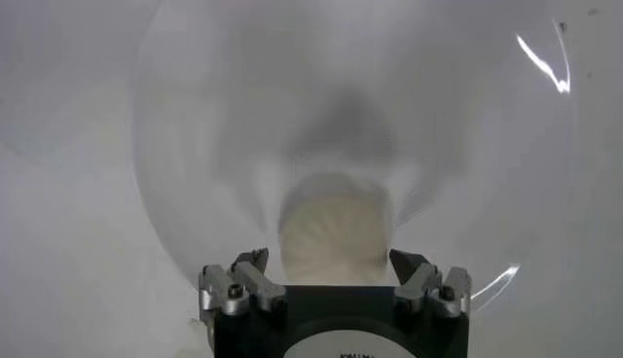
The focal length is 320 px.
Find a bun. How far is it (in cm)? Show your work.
Pixel: (334, 228)
Opposite edges: (281, 239), (388, 239)
Size in pixels = 388 − 281 = 107 px
Real size ≈ 8.0 cm
Distance = focal length × real size ÷ size in pixels = 320 × 8.0 ÷ 107 = 23.9 cm
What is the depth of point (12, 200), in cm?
23.7
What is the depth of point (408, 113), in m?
0.245
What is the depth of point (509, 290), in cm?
26.7
